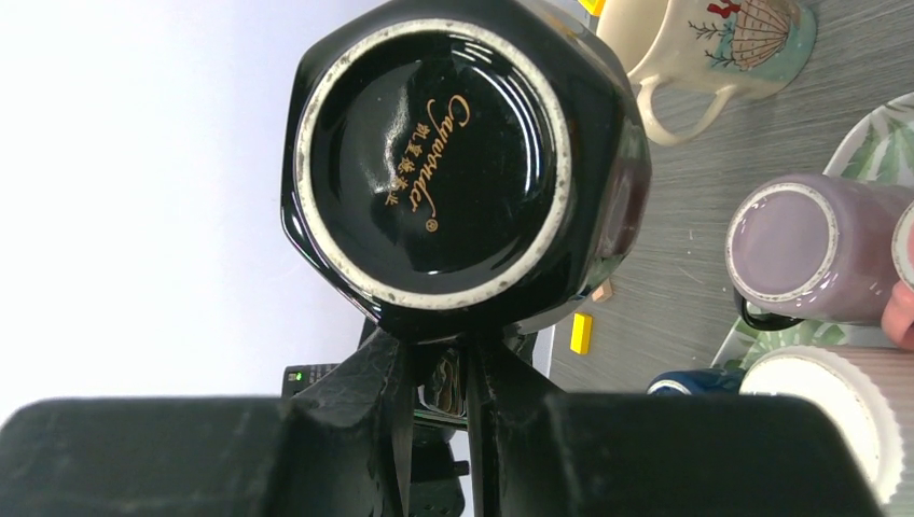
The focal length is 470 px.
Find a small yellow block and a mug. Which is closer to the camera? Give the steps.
Small yellow block: pixel (582, 327), depth ≈ 61.6 cm
Mug: pixel (811, 268), depth ≈ 24.9 cm
Depths: 24.9 < 61.6
Answer: mug
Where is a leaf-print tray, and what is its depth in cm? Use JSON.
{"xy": [874, 155], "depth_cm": 30.0}
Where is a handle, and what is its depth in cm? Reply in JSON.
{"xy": [667, 139], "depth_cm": 35.1}
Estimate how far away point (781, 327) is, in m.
0.34
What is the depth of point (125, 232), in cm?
61.5
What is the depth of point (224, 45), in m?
0.62
